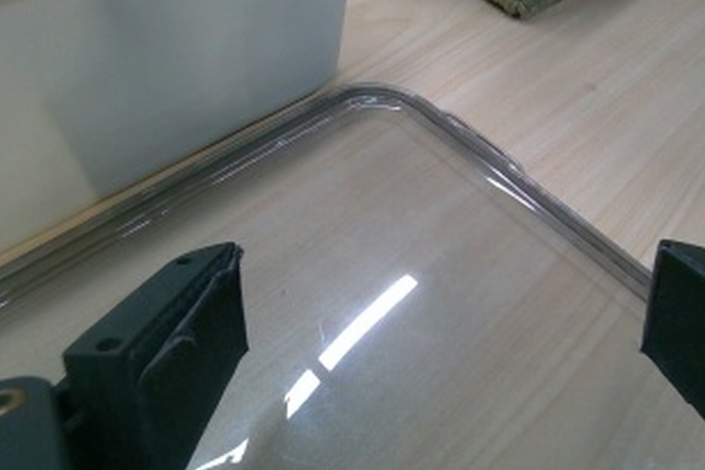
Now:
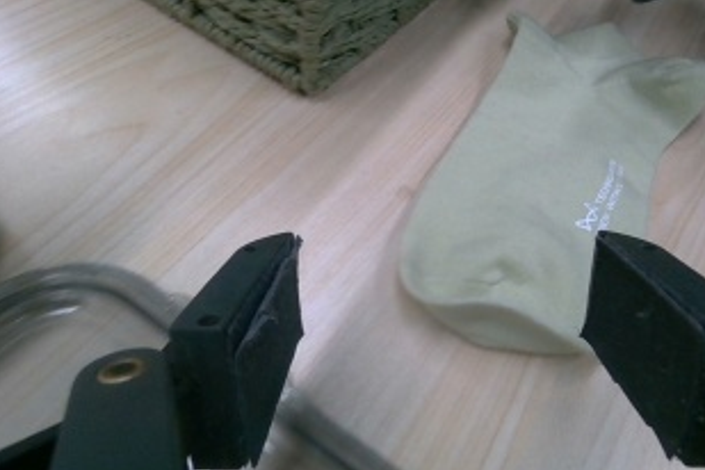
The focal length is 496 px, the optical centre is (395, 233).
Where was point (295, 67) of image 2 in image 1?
out of view
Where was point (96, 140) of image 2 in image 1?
[381, 24]
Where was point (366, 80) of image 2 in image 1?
[559, 16]
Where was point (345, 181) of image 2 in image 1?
[547, 73]
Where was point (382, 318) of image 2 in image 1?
[576, 154]
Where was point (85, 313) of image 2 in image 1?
[389, 113]
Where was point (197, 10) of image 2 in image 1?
out of view
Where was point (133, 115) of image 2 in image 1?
[403, 13]
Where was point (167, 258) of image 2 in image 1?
[433, 95]
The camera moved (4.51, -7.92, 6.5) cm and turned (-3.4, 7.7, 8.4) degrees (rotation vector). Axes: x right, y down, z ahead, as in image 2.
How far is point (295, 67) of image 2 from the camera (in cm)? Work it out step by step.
Match in image 1: out of view, so can't triangulate
Estimated depth ≈ 18.1 cm
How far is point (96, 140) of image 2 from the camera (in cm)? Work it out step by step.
Match in image 1: (381, 24)
Lens distortion: small
Without the rotation = (381, 24) rotated by (3.4, -7.7, -8.4) degrees = (278, -6)
Parallax in x = 278 - 96 = 182 px
Pixels from centre = 278 - 395 = -117 px
Depth = (focal length × move right - pixels from centre × move ahead) / parallax = (496 × 4.51 - (-117) × 6.5) / 182 = (2236.96 - (-760.5)) / 182 = 2997.46 / 182 = 16.5 cm
